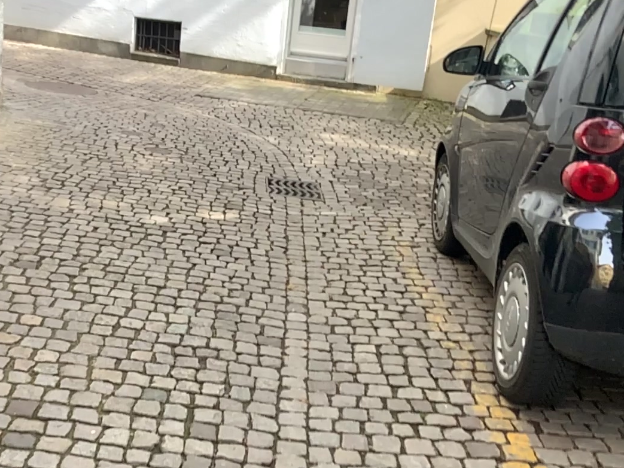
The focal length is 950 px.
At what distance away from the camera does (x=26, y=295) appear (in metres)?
3.83

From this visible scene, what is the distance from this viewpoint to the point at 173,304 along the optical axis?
13.2 feet

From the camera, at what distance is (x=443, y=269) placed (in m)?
4.94

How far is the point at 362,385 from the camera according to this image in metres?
3.46

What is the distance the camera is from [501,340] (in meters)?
3.49

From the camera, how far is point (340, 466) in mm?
2865

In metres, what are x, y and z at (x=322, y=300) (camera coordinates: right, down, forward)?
(0.04, 0.30, 4.34)

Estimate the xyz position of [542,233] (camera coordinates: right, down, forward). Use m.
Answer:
(0.76, 0.00, 3.25)

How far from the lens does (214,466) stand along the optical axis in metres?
2.76

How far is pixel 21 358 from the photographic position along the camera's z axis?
324cm

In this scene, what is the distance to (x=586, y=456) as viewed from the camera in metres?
3.07

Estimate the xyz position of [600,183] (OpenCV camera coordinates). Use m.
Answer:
(0.88, -0.15, 3.02)
